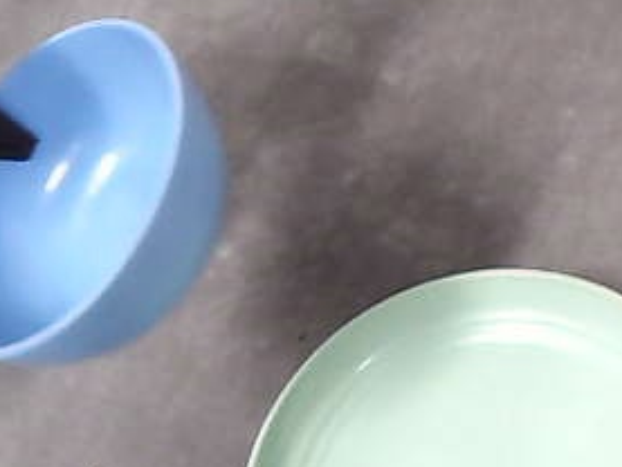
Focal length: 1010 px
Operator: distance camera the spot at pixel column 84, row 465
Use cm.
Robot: 50.6 cm.
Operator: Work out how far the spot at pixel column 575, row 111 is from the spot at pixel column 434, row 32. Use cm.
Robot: 11.3 cm.
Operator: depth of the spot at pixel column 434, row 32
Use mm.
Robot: 592 mm.
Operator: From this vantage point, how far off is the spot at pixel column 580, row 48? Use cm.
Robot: 53.9 cm.
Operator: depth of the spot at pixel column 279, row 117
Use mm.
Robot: 605 mm.
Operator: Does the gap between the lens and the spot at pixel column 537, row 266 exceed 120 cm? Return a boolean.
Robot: False
